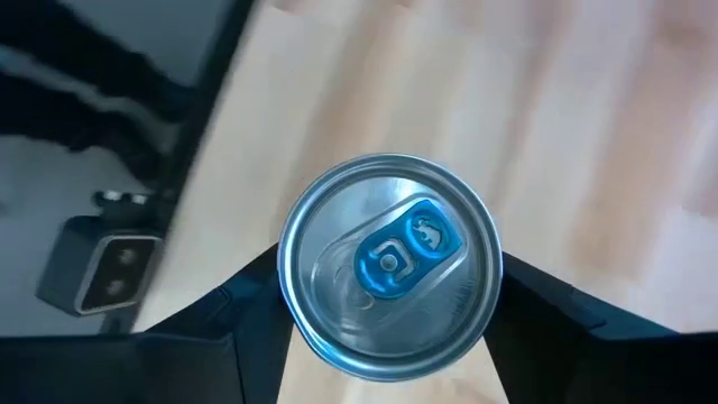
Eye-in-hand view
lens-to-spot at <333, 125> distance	23.4 centimetres.
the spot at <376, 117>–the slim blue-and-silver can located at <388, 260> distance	16.2 centimetres.
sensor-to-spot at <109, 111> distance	24.8 centimetres.
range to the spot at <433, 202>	8.7 centimetres.
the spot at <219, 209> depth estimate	23.6 centimetres.
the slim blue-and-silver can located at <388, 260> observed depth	8.5 centimetres.
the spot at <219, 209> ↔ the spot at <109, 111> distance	10.5 centimetres.
